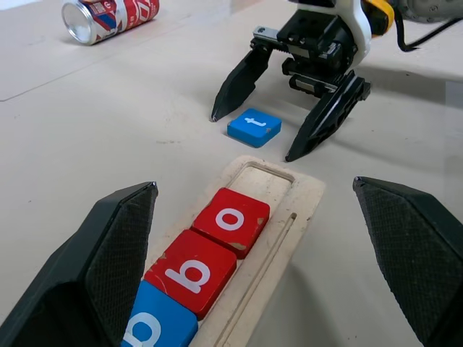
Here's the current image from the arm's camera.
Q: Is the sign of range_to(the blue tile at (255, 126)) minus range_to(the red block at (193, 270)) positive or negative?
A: positive
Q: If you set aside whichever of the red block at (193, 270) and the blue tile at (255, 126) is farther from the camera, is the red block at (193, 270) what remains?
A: yes
